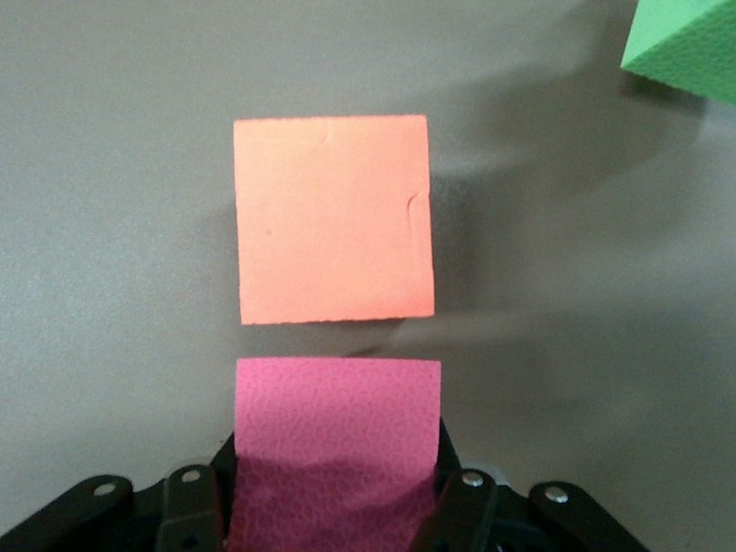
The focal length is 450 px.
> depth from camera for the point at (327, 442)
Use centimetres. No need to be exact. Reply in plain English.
In this image, the depth of the point at (327, 442) is roughly 12 cm.
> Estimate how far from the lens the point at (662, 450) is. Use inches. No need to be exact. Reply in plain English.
The point at (662, 450) sits 8 in from the camera.
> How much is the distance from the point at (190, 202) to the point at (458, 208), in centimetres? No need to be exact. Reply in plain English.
The actual distance between the point at (190, 202) and the point at (458, 208) is close to 11 cm.
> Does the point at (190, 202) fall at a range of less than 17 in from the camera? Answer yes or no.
Yes
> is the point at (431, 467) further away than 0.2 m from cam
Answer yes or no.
No
